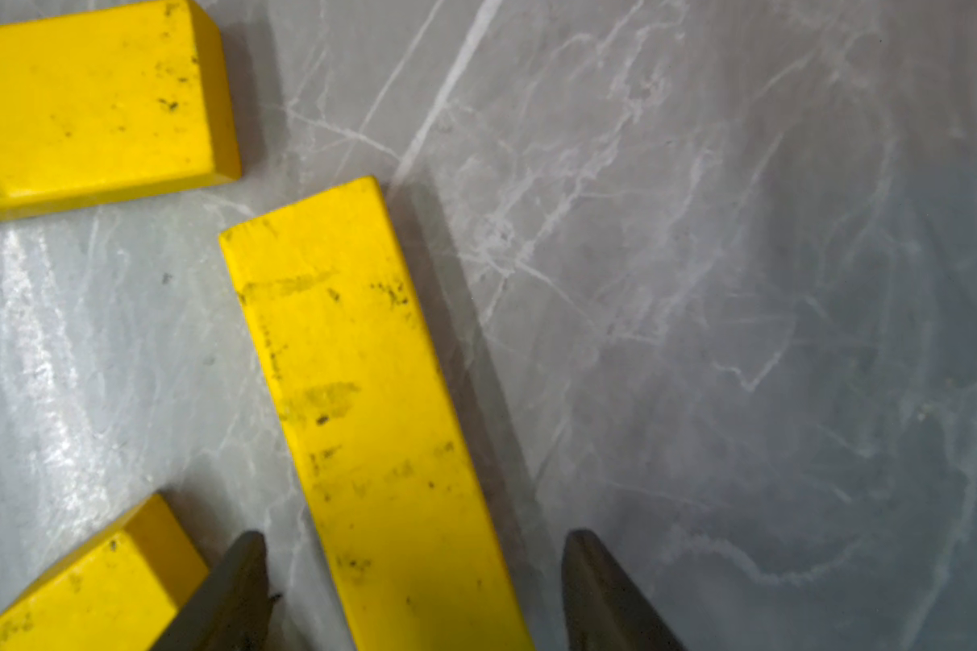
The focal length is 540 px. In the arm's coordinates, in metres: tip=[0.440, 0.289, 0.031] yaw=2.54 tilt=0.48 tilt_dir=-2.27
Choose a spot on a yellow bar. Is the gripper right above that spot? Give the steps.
Yellow bar: pixel (85, 620)
Going straight down, the gripper lands at: (418, 557)
Gap right in the picture ~ -0.058 m
Gap up in the picture ~ -0.009 m
Picture right, in the arm's axes = (cos(yaw), sin(yaw)) = (cos(2.54), sin(2.54)) = (-0.824, 0.566)
Picture up, in the arm's axes = (-sin(yaw), cos(yaw)) = (-0.566, -0.824)
Move = gap right * picture right + gap up * picture up = -0.058 * (-0.824, 0.566) + (-0.009) * (-0.566, -0.824) = (0.053, -0.025) m
Goal = tip + move = (0.440, 0.289) + (0.053, -0.025) = (0.493, 0.264) m
Length of the move = sqrt(0.053**2 + (-0.025)**2) = 0.059 m
Lined up (within 0.02 m)? 0.059 >= 0.02, so no
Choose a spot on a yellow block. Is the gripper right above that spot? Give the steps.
Yellow block: pixel (58, 114)
Going straight down, the gripper lands at: (418, 557)
Gap right in the picture ~ -0.063 m
Gap up in the picture ~ 0.072 m
Picture right, in the arm's axes = (cos(yaw), sin(yaw)) = (cos(2.54), sin(2.54)) = (-0.824, 0.566)
Picture up, in the arm's axes = (-sin(yaw), cos(yaw)) = (-0.566, -0.824)
Move = gap right * picture right + gap up * picture up = -0.063 * (-0.824, 0.566) + 0.072 * (-0.566, -0.824) = (0.011, -0.095) m
Goal = tip + move = (0.440, 0.289) + (0.011, -0.095) = (0.451, 0.194) m
Length of the move = sqrt(0.011**2 + (-0.095)**2) = 0.096 m
Lined up (within 0.02 m)? 0.096 >= 0.02, so no
